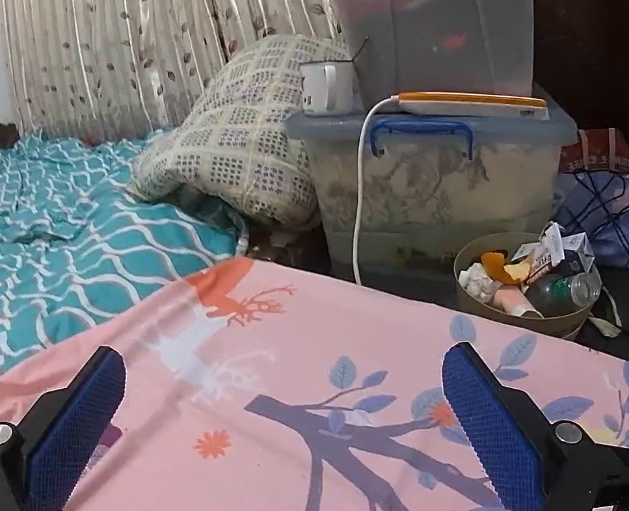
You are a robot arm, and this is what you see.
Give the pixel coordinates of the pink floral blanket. [296, 391]
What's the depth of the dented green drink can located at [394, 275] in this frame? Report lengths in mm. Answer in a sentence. I'd need a view that shows the dented green drink can, and this one doesn't.
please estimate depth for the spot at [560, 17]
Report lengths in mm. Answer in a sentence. The distance from the camera to the spot at [560, 17] is 1032mm.
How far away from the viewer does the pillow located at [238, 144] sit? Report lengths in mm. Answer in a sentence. Along the camera's viewing axis, the pillow located at [238, 144] is 700mm out.
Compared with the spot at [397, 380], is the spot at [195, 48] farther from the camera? yes
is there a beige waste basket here yes
